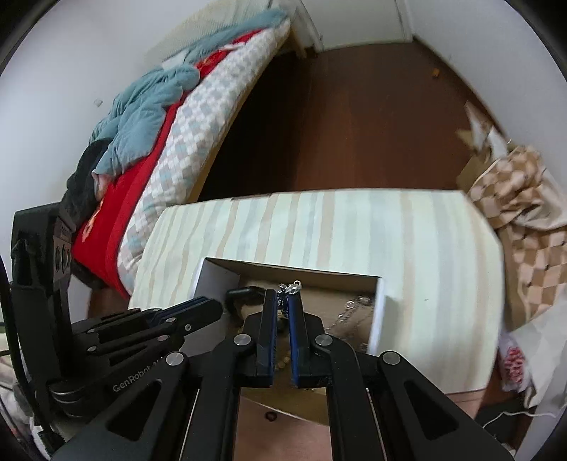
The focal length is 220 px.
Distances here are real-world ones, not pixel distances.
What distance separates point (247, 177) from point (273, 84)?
965 millimetres

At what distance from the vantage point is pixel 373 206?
23.6cm

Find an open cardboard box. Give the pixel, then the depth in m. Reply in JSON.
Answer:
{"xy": [379, 312], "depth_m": 0.133}

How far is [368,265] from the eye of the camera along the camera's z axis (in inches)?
8.52

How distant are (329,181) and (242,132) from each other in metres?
0.720

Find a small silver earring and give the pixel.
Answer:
[289, 288]

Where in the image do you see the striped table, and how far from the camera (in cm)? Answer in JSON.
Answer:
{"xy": [354, 231], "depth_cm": 23.7}

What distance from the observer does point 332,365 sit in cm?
6.1

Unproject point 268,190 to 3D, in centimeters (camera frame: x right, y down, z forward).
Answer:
(-5.9, -21.8, 92.9)

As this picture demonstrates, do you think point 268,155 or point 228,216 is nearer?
point 228,216

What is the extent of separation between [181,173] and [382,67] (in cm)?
145.4

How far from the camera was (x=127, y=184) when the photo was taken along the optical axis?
0.482 m

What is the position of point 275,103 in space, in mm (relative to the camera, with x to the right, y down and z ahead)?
(-40, -886, 1212)

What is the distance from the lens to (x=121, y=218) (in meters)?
0.416

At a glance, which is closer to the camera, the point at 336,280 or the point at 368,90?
the point at 336,280

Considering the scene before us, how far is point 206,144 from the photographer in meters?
0.521

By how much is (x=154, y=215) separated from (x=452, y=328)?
0.559 meters

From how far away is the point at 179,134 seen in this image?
1.711 ft

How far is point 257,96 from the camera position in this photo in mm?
1350

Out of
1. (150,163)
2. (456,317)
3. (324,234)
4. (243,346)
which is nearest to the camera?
(243,346)
